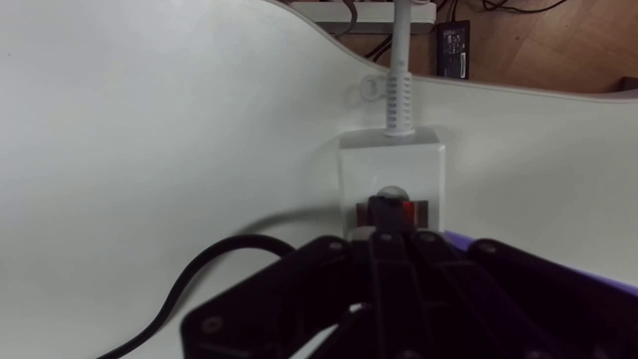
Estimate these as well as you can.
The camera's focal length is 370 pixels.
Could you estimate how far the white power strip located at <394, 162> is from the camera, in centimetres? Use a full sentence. The distance between the lens and the white power strip located at <394, 162> is 16.9 centimetres.
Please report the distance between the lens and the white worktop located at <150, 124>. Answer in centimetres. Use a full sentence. Measured from the camera, the white worktop located at <150, 124> is 21.2 centimetres away.
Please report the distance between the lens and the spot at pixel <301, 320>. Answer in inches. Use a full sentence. Measured from the camera, the spot at pixel <301, 320> is 4.2 inches away.
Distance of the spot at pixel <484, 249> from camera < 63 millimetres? no
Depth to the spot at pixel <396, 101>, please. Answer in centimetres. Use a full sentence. From where the picture was taken, the spot at pixel <396, 101> is about 18.0 centimetres away.
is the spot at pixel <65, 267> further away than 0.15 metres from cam yes
